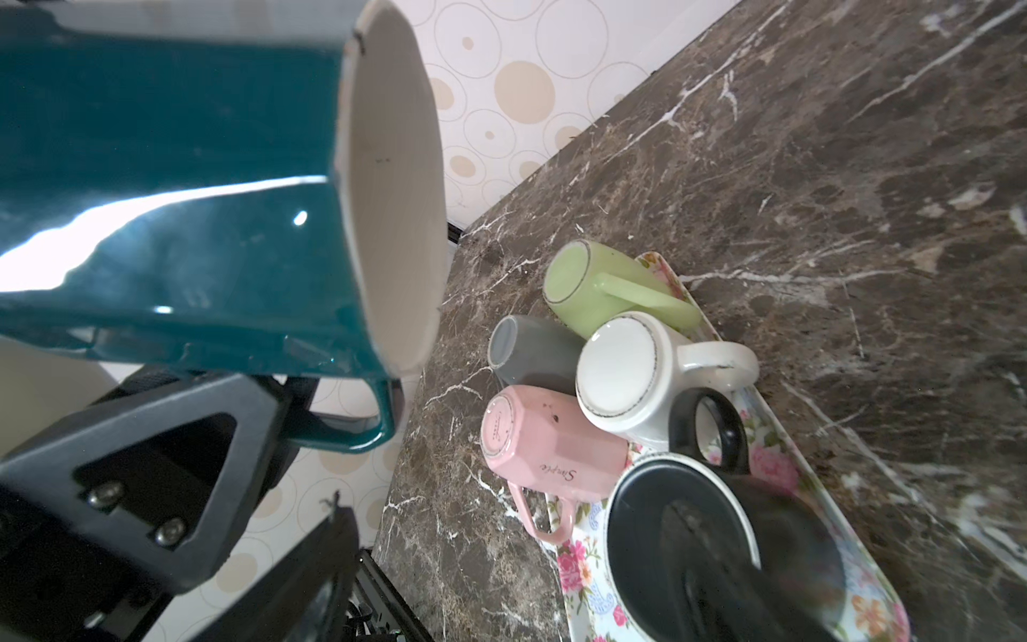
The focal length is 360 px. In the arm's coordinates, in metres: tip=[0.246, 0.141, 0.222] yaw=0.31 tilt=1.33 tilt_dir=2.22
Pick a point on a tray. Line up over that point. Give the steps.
Tray: at (875, 620)
Going straight down, the gripper lands at: (823, 574)
Offset right in the picture: about 0.014 m
Offset up in the picture: about -0.018 m
Picture right, in the arm's axes = (cos(yaw), sin(yaw)) = (cos(0.31), sin(0.31)) = (0.952, 0.305)
Picture up, in the arm's axes = (-sin(yaw), cos(yaw)) = (-0.305, 0.952)
Move = offset right * picture right + offset up * picture up = 0.014 * (0.952, 0.305) + (-0.018) * (-0.305, 0.952) = (0.019, -0.013) m
Goal = tip + move = (0.246, 0.141) + (0.019, -0.013) = (0.265, 0.128) m
Distance to move = sqrt(0.019^2 + (-0.013)^2) = 0.023 m
Lined up before moving (within 0.02 m)? 0.023 >= 0.02, so no
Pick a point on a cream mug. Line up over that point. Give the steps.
Cream mug: at (640, 362)
Going straight down, the gripper lands at: (823, 574)
Offset right in the picture: about -0.024 m
Offset up in the picture: about 0.108 m
Picture right, in the arm's axes = (cos(yaw), sin(yaw)) = (cos(0.31), sin(0.31)) = (0.952, 0.305)
Picture up, in the arm's axes = (-sin(yaw), cos(yaw)) = (-0.305, 0.952)
Move = offset right * picture right + offset up * picture up = -0.024 * (0.952, 0.305) + 0.108 * (-0.305, 0.952) = (-0.056, 0.095) m
Goal = tip + move = (0.246, 0.141) + (-0.056, 0.095) = (0.190, 0.236) m
Distance to move = sqrt((-0.056)^2 + 0.095^2) = 0.110 m
Lined up before moving (within 0.02 m)? 0.110 >= 0.02, so no
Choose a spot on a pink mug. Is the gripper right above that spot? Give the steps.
Pink mug: at (547, 451)
Going straight down, the gripper lands at: (823, 574)
Offset right in the picture: about -0.116 m
Offset up in the picture: about 0.079 m
Picture right, in the arm's axes = (cos(yaw), sin(yaw)) = (cos(0.31), sin(0.31)) = (0.952, 0.305)
Picture up, in the arm's axes = (-sin(yaw), cos(yaw)) = (-0.305, 0.952)
Move = offset right * picture right + offset up * picture up = -0.116 * (0.952, 0.305) + 0.079 * (-0.305, 0.952) = (-0.135, 0.040) m
Goal = tip + move = (0.246, 0.141) + (-0.135, 0.040) = (0.111, 0.181) m
Distance to move = sqrt((-0.135)^2 + 0.040^2) = 0.141 m
Lined up (within 0.02 m)? 0.141 >= 0.02, so no
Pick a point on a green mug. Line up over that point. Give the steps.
Green mug: at (597, 284)
Going straight down, the gripper lands at: (823, 574)
Offset right in the picture: about -0.035 m
Offset up in the picture: about 0.174 m
Picture right, in the arm's axes = (cos(yaw), sin(yaw)) = (cos(0.31), sin(0.31)) = (0.952, 0.305)
Picture up, in the arm's axes = (-sin(yaw), cos(yaw)) = (-0.305, 0.952)
Move = offset right * picture right + offset up * picture up = -0.035 * (0.952, 0.305) + 0.174 * (-0.305, 0.952) = (-0.086, 0.155) m
Goal = tip + move = (0.246, 0.141) + (-0.086, 0.155) = (0.160, 0.296) m
Distance to move = sqrt((-0.086)^2 + 0.155^2) = 0.177 m
Lined up before moving (within 0.02 m)? 0.177 >= 0.02, so no
